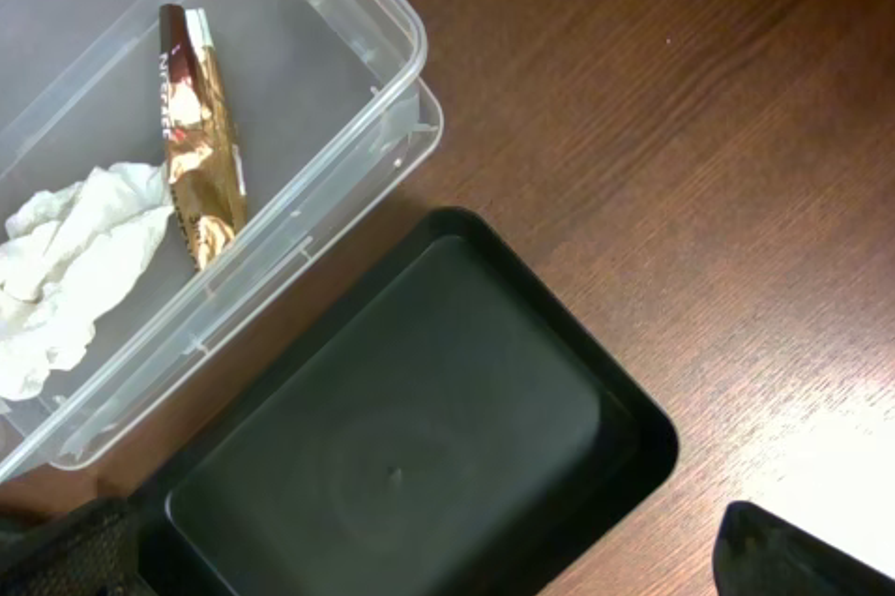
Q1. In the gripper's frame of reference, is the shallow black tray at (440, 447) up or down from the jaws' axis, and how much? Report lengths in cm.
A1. down by 15.4 centimeters

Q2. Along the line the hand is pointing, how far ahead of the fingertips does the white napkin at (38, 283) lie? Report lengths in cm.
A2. 23.8 centimeters

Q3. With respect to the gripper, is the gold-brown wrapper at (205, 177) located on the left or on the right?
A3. left

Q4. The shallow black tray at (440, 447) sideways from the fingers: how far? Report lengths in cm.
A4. right by 1.0 centimeters

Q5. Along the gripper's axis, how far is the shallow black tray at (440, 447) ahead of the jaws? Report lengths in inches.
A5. 8.7 inches

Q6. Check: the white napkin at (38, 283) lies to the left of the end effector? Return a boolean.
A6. true

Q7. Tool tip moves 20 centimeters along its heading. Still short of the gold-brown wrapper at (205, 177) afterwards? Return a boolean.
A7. true

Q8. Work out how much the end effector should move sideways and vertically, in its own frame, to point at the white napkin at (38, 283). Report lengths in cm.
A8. left by 21.5 centimeters, down by 5.7 centimeters

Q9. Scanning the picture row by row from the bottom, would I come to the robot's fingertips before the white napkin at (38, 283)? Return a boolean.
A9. true

